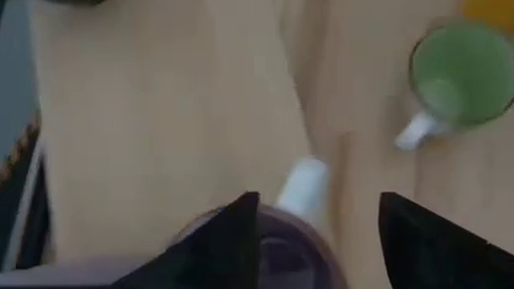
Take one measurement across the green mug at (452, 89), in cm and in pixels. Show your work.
Actual size: about 8.3 cm
Opposite edges: (430, 31), (466, 127)
Apparent size = sqrt((466 - 430)^2 + (127 - 31)^2) = 103 px
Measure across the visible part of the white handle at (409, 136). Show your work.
Actual size: about 3.6 cm
Opposite edges: (397, 147), (431, 118)
Apparent size = sqrt((431 - 397)^2 + (147 - 118)^2) = 45 px
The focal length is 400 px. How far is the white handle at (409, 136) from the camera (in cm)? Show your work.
Distance = focal length * actual size / apparent size = 400 * 3.6 / 45 = 32.0 cm
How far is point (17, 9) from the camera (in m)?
1.482
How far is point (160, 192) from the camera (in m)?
0.275
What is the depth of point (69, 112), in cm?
29.4
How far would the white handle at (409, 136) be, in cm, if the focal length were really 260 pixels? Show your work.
Distance = focal length * actual size / apparent size = 260 * 3.6 / 45 = 20.8 cm
